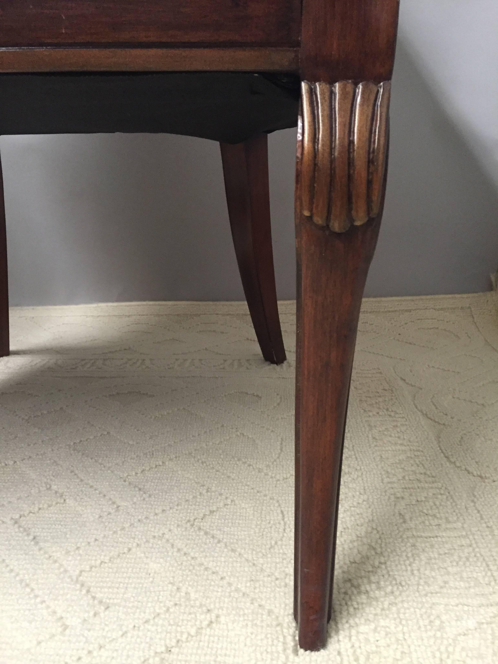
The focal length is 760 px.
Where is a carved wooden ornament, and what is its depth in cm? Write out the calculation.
Pixel: (343, 151)
Endpoints: (338, 231), (348, 81)
Span in the image = sqrt((348 - 338)**2 + (231 - 81)**2) = 150 px
Actual span ~ 8.9 cm
Distance from the camera = focal length * actual span / span in the image = 760 * 8.9 / 150 = 45.1 cm
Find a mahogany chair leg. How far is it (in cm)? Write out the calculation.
Pixel: (330, 312)
Endpoints: (306, 647), (346, 85)
Span in the image = sqrt((346 - 306)**2 + (647 - 85)**2) = 563 px
Actual span ~ 35.8 cm
Distance from the camera = focal length * actual span / span in the image = 760 * 35.8 / 563 = 48.3 cm
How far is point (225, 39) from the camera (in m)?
0.45
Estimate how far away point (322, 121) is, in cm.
44.9
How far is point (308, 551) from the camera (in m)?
0.53
